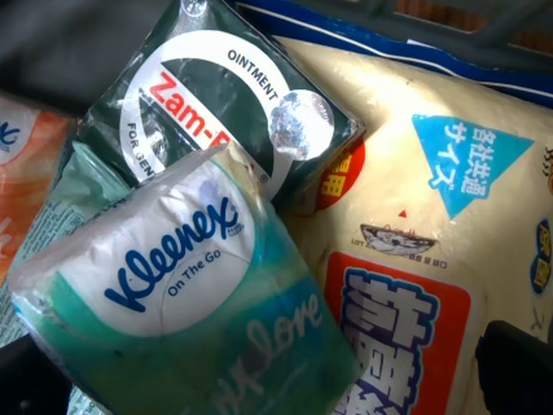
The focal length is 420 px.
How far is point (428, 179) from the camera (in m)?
0.114
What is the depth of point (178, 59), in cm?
11.3
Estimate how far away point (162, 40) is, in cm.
11.4
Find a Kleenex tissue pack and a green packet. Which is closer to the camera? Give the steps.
Kleenex tissue pack: pixel (172, 311), depth ≈ 7.6 cm
Green packet: pixel (210, 88), depth ≈ 11.1 cm
Compare the depths: 7.6 < 11.1
Closer: Kleenex tissue pack
